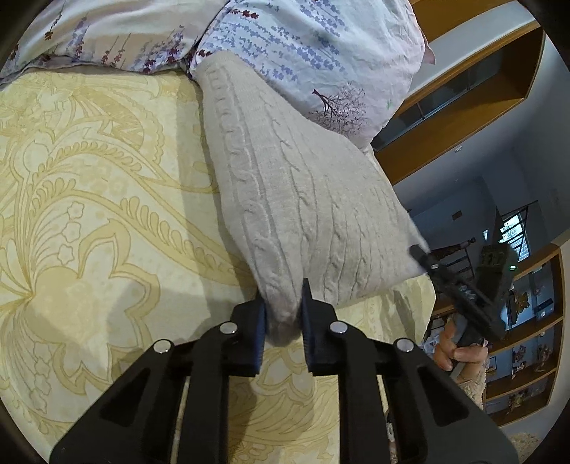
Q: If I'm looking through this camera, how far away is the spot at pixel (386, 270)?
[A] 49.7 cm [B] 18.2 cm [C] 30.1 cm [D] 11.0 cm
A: B
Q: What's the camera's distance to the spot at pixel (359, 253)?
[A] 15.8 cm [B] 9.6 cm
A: A
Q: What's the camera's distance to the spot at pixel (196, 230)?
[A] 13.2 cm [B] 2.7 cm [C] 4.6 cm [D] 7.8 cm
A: A
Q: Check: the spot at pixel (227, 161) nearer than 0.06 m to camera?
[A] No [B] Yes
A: A
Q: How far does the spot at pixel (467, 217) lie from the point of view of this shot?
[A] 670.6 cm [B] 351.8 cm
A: B
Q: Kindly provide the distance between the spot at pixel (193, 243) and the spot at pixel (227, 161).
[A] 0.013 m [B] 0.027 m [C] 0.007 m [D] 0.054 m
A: D
